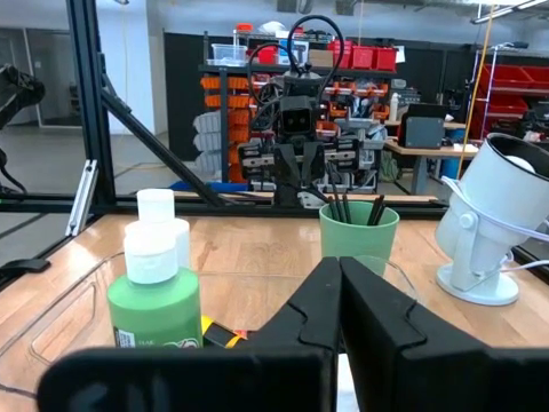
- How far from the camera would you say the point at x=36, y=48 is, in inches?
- Close to 174.2 in.
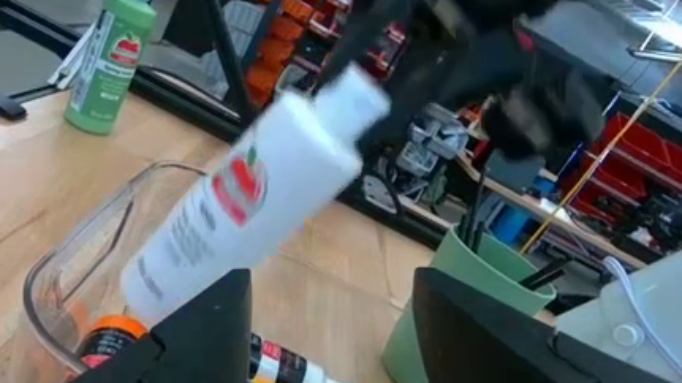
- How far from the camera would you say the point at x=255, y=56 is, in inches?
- Close to 94.3 in.
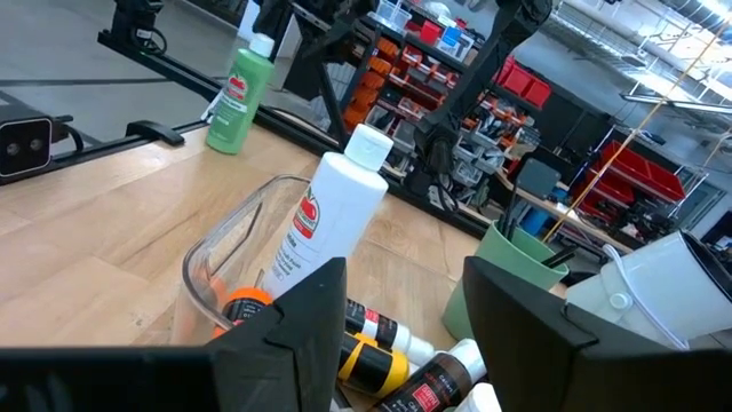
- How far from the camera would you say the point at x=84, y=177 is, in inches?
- Close to 13.1 in.
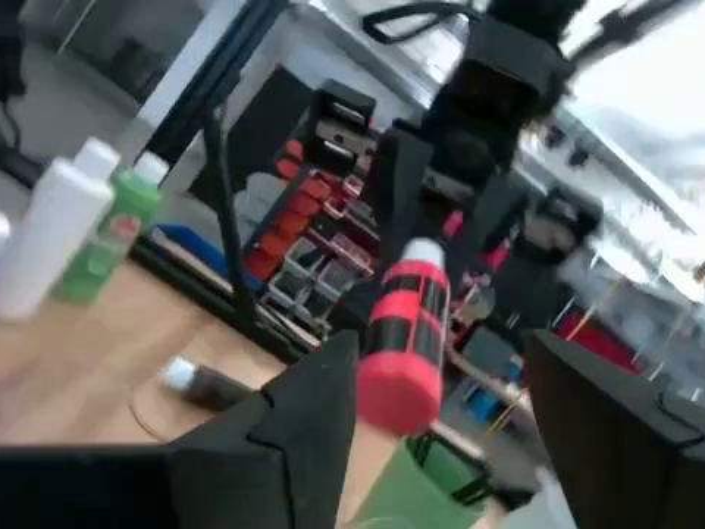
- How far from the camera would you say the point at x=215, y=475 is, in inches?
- Close to 1.7 in.
